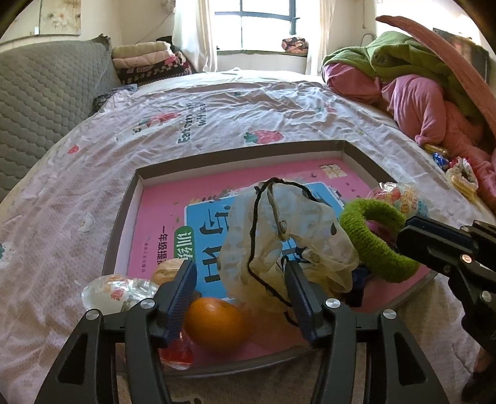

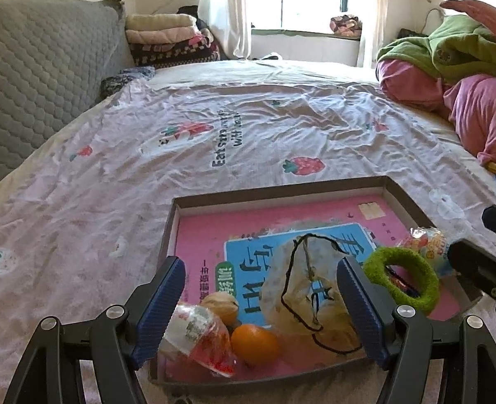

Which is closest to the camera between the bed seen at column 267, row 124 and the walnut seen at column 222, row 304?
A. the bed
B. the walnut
B.

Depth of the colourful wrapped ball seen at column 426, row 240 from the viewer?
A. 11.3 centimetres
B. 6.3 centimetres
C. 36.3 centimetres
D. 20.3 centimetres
D.

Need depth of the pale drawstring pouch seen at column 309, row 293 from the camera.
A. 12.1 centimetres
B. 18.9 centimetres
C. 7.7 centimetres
B.

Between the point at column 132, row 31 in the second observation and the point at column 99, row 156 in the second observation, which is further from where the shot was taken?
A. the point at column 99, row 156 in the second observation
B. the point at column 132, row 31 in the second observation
B.

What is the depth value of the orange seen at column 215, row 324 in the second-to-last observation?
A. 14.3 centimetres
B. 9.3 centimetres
B.

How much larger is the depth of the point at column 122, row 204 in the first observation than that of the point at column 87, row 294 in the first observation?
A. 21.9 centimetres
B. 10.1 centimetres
B.

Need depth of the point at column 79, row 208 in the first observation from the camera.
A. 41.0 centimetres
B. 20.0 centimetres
B.

